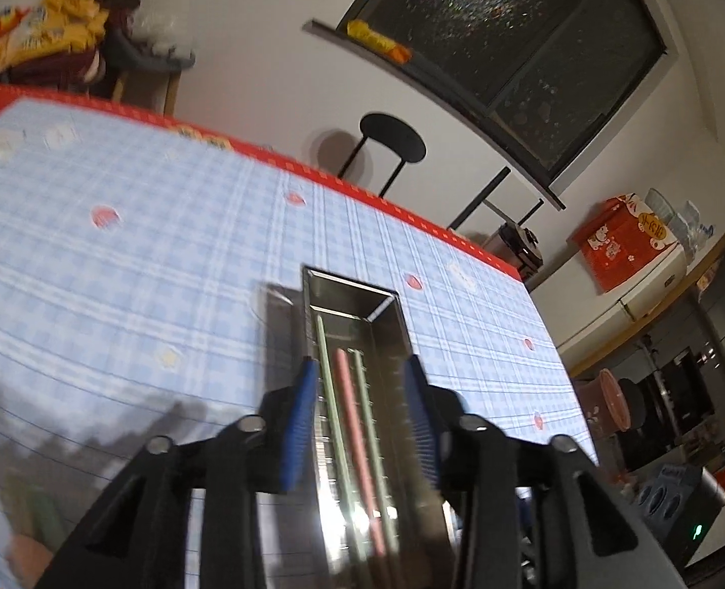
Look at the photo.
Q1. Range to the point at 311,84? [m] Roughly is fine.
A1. Close to 0.90 m.

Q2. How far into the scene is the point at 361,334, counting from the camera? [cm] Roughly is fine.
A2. Around 29 cm.

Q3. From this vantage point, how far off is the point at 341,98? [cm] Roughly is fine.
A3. Estimated at 96 cm.

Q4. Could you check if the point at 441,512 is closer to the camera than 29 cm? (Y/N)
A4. Y

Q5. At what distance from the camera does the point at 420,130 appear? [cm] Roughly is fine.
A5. I'd estimate 110 cm.

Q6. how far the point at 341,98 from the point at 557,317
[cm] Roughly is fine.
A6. Somewhere around 165 cm.

